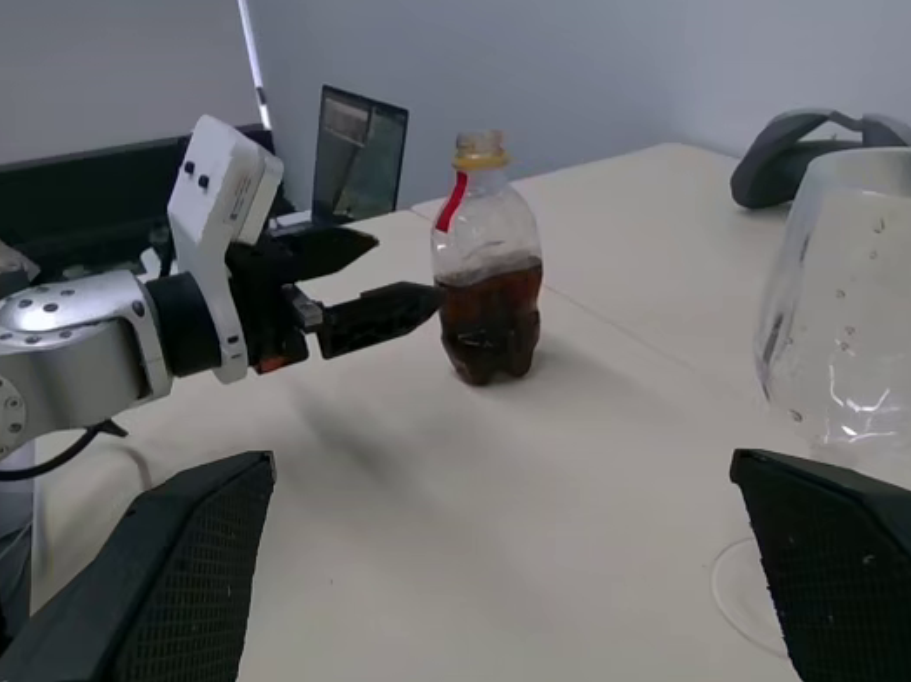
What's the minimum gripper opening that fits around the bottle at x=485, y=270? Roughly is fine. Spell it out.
six centimetres
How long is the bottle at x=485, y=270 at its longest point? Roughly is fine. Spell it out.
fourteen centimetres
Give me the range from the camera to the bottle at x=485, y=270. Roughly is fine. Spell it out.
thirty-nine centimetres
